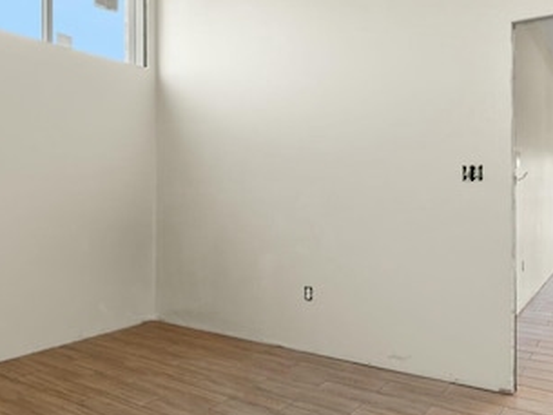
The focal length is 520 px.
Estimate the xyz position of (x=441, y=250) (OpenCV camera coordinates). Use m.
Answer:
(1.01, 0.27, 3.41)

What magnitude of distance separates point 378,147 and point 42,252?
2.54m

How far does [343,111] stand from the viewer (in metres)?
3.75

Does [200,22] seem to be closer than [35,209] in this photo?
No

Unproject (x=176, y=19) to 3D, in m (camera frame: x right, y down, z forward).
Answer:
(-0.91, -1.70, 4.55)

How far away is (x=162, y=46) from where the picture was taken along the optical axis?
15.3 ft

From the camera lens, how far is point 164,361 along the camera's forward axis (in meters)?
3.55

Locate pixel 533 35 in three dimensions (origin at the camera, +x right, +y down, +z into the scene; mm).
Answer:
(2862, -1958, 6301)

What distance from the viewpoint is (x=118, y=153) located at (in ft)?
14.1

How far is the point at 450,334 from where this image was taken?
3.38m

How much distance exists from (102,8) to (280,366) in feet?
10.7

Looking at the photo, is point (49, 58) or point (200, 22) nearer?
point (49, 58)

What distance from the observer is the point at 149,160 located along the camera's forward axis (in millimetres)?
4645

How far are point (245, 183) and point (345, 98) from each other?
41.1 inches

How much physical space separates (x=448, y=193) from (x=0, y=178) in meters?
2.98

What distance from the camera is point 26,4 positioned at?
3599 millimetres

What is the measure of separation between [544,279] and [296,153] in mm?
4947

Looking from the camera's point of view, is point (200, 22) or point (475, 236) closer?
point (475, 236)

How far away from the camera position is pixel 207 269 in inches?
174

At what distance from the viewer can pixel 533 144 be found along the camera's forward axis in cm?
660

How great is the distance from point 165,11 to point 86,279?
2509 mm
